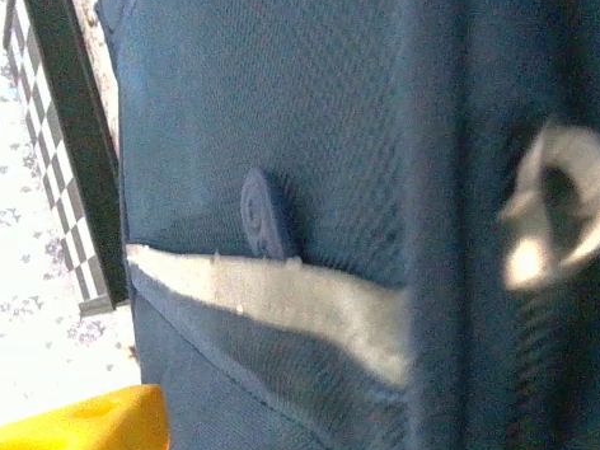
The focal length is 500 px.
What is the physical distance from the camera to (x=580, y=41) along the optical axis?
0.059m

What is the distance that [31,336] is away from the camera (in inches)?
25.48

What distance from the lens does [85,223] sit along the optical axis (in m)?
0.495

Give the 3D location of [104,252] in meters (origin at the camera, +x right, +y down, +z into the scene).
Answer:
(-0.186, 0.026, 0.482)

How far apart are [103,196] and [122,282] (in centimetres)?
8.5

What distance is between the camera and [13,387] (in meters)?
0.635

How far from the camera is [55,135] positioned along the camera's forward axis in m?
0.515

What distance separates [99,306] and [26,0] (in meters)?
0.312

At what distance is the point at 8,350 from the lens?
0.633 meters

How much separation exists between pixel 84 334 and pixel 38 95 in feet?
1.055

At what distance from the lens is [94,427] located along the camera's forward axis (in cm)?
7.5

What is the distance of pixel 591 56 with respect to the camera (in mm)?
58

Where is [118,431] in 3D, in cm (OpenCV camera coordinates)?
(-2.7, 3.1, 7.7)

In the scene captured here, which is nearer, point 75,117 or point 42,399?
point 75,117

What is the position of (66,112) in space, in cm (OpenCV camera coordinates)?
(-22.5, -10.9, 48.7)

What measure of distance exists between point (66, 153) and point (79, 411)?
46.4cm

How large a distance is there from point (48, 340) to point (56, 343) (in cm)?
1.1

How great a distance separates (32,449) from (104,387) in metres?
0.689

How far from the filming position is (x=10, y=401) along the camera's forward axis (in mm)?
633
